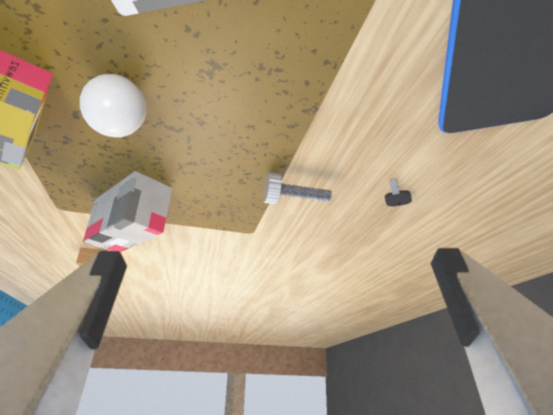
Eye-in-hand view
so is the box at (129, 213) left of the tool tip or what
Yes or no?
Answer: yes
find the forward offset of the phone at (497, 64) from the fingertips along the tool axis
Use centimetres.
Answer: approximately 14.8 cm
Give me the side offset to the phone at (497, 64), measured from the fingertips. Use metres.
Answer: right by 0.133 m
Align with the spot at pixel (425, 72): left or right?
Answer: right
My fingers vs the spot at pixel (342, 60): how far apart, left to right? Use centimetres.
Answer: right by 4.1 cm
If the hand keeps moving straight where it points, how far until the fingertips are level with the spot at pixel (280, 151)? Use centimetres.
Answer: approximately 18.9 cm
